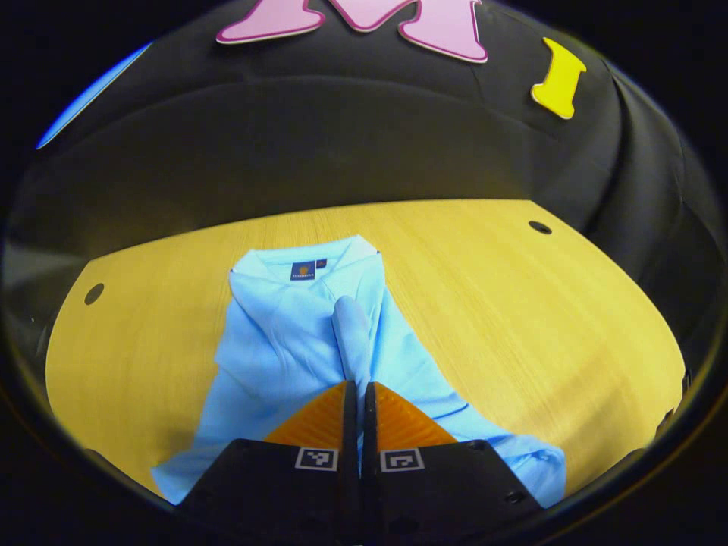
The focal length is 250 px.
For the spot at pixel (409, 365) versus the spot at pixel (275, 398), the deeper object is the spot at pixel (409, 365).
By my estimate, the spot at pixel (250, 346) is eighteen centimetres from the camera.
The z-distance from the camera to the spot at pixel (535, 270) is twenty-seven centimetres.
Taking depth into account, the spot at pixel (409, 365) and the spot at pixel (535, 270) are twenty-three centimetres apart.
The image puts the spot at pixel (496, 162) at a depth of thirty-five centimetres.
